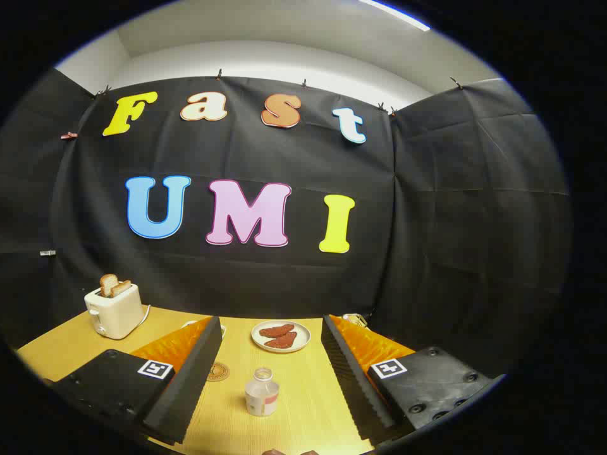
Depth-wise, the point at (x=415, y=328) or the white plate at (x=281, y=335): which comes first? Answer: white plate at (x=281, y=335)
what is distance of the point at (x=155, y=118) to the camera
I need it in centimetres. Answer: 69
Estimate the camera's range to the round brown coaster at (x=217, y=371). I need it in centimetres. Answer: 37
